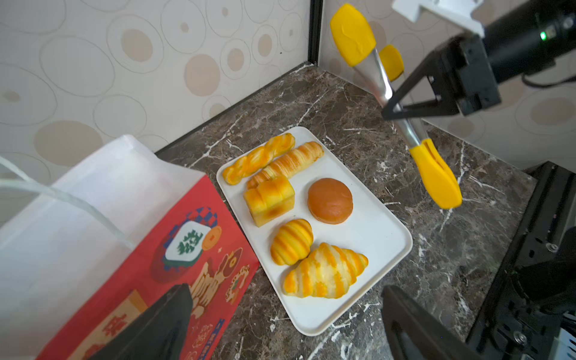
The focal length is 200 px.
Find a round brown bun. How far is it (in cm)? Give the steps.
Location: (331, 205)
Edge pixels: (307, 201), (352, 201)
Apparent size = 352 − 307 = 45 px
Physical size ≈ 8.8 cm
Distance = focal length × physical size ÷ apparent size = 200 × 8.8 ÷ 45 = 39.1 cm
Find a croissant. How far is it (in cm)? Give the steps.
Location: (325, 275)
Edge pixels: (301, 297), (352, 251)
Apparent size = √((352 − 301)² + (297 − 251)²) = 69 px
Physical size ≈ 11.4 cm
Distance = focal length × physical size ÷ apparent size = 200 × 11.4 ÷ 69 = 33.0 cm
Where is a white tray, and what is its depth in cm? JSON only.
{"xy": [373, 233], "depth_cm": 40.4}
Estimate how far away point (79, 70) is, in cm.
39.0
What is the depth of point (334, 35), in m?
0.268
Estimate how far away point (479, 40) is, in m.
0.174
